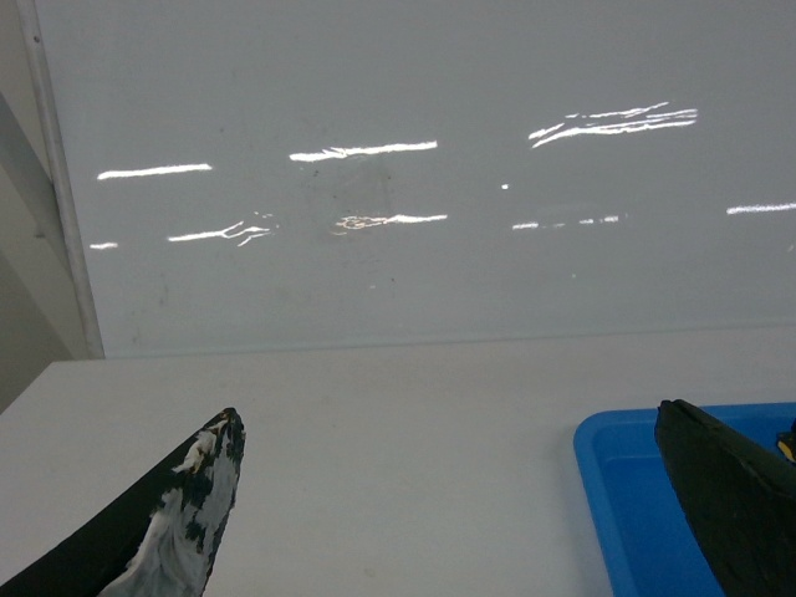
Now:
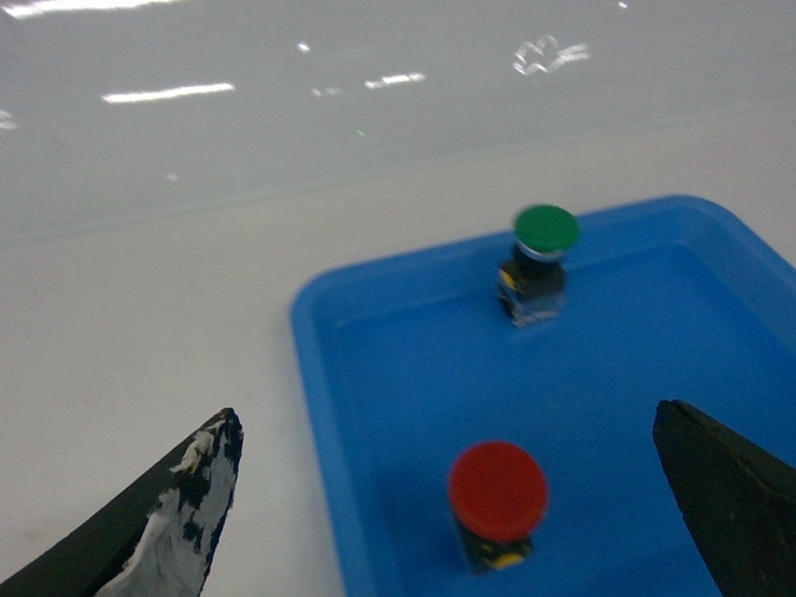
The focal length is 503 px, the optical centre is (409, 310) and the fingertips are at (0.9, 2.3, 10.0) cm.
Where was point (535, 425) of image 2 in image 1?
out of view
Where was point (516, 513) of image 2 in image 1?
out of view
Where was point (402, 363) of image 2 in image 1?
[670, 507]
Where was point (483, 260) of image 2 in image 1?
[755, 427]
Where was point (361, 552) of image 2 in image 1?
out of view
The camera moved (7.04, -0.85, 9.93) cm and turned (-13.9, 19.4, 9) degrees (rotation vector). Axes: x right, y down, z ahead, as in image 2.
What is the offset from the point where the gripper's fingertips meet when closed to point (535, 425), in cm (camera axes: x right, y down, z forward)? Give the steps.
In image 1: out of view, so can't triangulate
Estimated depth ≈ 29.5 cm
Right of the camera = (x − centre x) × depth / focal length = (535 − 409) × 29.5 / 503 = 7.4 cm
Down from the camera = (y − centre y) × depth / focal length = (425 − 310) × 29.5 / 503 = 6.7 cm
Offset = (right, down, depth) − fingertips = (7.4, 6.7, 29.5) − (0.9, 2.3, 10.0) = (6.5, 4.4, 19.5) cm
Is that point where the fingertips would close? no
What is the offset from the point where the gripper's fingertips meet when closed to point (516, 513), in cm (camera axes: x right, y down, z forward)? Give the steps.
In image 1: out of view, so can't triangulate
Estimated depth ≈ 19.0 cm
Right of the camera = (x − centre x) × depth / focal length = (516 − 409) × 19.0 / 503 = 4.0 cm
Down from the camera = (y − centre y) × depth / focal length = (513 − 310) × 19.0 / 503 = 7.7 cm
Offset = (right, down, depth) − fingertips = (4.0, 7.7, 19.0) − (0.9, 2.3, 10.0) = (3.1, 5.4, 9.0) cm
Is that point where the fingertips would close? no
